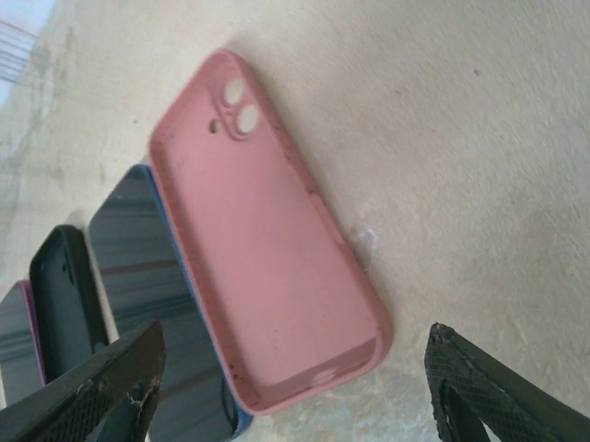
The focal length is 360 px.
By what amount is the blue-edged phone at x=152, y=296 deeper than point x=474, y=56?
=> 77 mm
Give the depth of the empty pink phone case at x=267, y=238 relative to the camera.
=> 158 mm
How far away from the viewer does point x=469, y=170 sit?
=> 113 mm
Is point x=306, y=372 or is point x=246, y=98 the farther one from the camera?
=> point x=246, y=98
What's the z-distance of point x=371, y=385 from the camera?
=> 127 mm
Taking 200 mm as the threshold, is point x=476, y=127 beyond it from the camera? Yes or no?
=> no
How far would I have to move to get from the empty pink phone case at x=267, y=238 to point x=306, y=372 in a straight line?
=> 56 mm
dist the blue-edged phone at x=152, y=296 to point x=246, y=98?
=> 113 mm
